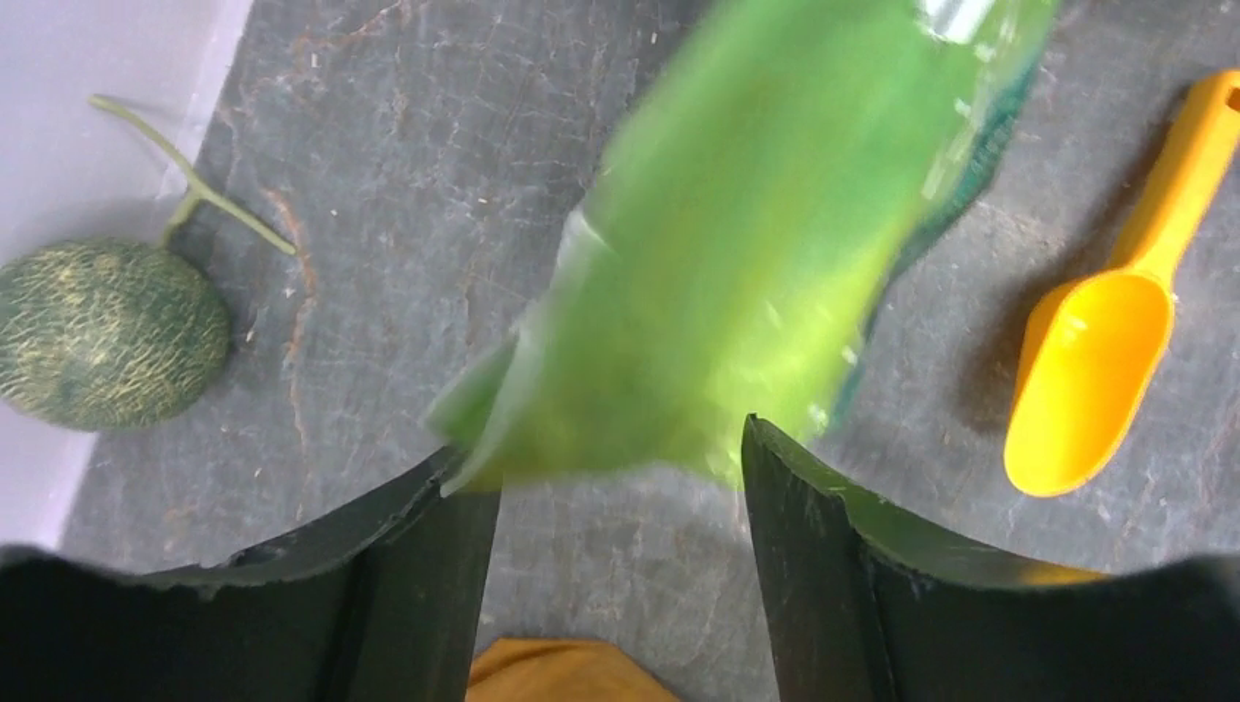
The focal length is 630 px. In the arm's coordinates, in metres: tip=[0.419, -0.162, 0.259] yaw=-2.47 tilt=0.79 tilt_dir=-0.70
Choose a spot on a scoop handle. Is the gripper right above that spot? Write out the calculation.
Scoop handle: at (1195, 160)
Going straight down, the gripper lands at: (704, 337)
Error right in the image ~ 0.243 m
Error up in the image ~ 0.095 m
Image right, in the arm's axes = (cos(yaw), sin(yaw)) = (cos(-2.47), sin(-2.47)) = (-0.783, -0.622)
Image up, in the arm's axes = (-sin(yaw), cos(yaw)) = (0.622, -0.783)
Move = error right * image right + error up * image up = 0.243 * (-0.783, -0.622) + 0.095 * (0.622, -0.783) = (-0.131, -0.226) m
Target = tip + move = (0.419, -0.162) + (-0.131, -0.226) = (0.288, -0.388) m
Distance to move = sqrt((-0.131)**2 + (-0.226)**2) = 0.261 m
Lined up (within 0.02 m)? 0.261 >= 0.02, so no
